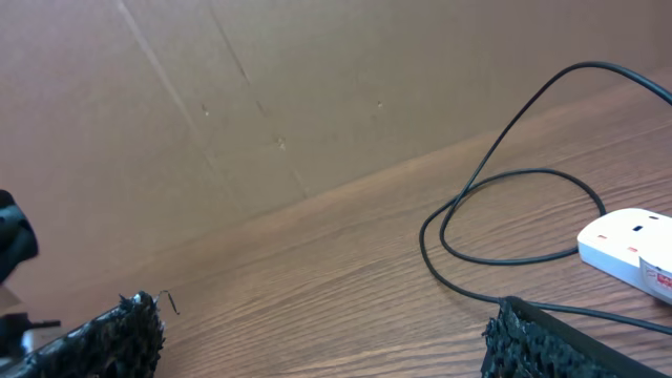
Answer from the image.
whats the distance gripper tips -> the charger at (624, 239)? 0.286 meters
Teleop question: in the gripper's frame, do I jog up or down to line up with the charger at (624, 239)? down
